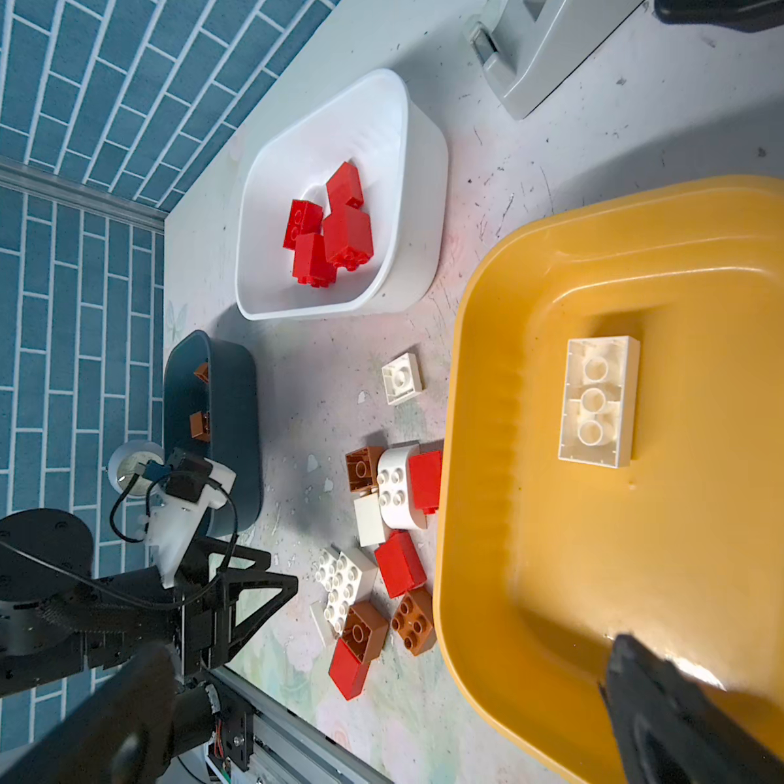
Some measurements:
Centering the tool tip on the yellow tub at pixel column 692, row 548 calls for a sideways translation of 15.8cm to the right.
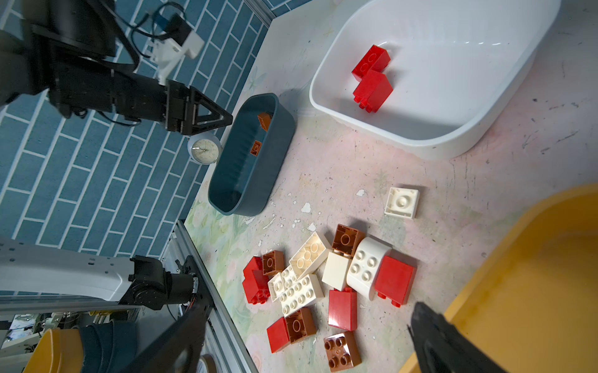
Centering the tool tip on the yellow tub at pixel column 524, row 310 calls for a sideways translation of 17.9cm to the right.
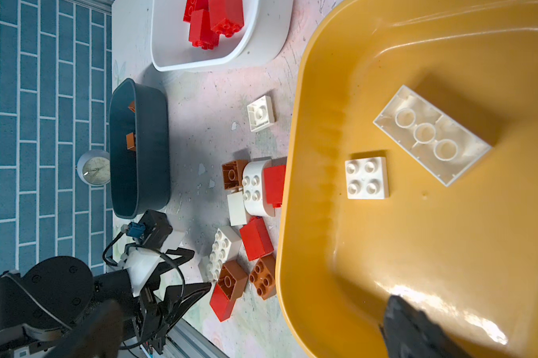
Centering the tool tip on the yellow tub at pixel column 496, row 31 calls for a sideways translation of 16.0cm to the right.
